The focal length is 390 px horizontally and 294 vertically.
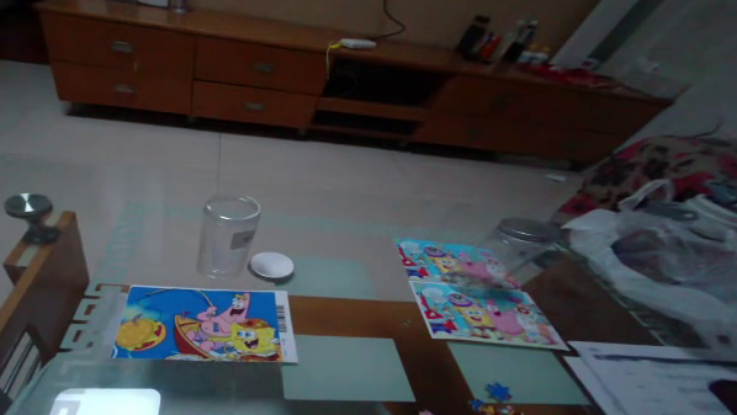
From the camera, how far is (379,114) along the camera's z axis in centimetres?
173.5

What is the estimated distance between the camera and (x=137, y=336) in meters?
0.29

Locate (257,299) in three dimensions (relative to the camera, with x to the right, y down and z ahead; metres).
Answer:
(-0.111, 0.126, 0.375)

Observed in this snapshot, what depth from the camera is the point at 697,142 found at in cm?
111.3

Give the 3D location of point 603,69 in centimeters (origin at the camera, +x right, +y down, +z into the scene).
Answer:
(93.8, -75.4, 208.5)

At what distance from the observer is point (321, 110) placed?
62.50 inches

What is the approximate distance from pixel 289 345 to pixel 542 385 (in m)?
0.25

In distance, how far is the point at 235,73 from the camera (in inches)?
54.00

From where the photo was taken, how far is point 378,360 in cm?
36.3

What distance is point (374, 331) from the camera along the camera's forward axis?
31.33 inches

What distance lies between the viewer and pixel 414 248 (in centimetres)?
55.3

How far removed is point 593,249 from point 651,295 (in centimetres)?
9.6

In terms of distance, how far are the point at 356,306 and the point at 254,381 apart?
0.65 meters

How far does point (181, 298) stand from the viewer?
34.3 cm

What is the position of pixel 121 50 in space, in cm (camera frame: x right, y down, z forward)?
(-80.4, -69.7, 119.3)
